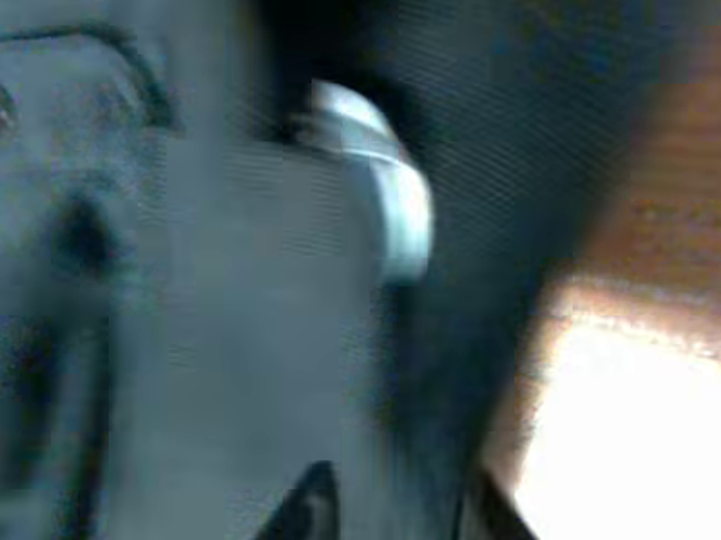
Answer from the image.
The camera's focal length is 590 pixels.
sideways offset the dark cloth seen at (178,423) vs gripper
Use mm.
Taken left-right from the claw, the dark cloth seen at (178,423) is located 59 millimeters to the left.
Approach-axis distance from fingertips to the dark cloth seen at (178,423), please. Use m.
For the fingertips to be even with the dark cloth seen at (178,423), the arm must advance 0.058 meters.
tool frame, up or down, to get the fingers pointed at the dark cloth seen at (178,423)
In the tool frame, pointing straight at the dark cloth seen at (178,423) requires the gripper to move down.
